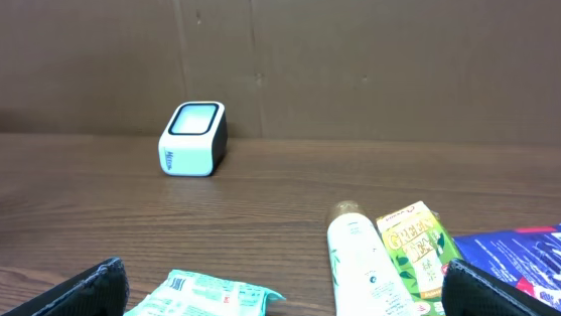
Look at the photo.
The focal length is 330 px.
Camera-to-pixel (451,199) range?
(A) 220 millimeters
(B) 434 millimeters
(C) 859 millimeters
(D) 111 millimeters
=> (B) 434 millimeters
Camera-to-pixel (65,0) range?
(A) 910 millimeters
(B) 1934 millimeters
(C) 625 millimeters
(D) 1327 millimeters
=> (C) 625 millimeters
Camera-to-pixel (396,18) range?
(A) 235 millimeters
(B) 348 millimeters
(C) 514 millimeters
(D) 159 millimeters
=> (C) 514 millimeters
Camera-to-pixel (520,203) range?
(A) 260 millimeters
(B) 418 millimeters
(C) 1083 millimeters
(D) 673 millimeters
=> (B) 418 millimeters
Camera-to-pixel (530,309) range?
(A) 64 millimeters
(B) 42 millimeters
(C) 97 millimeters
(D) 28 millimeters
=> (A) 64 millimeters
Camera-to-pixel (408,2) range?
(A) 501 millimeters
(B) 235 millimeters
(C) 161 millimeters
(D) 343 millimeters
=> (A) 501 millimeters
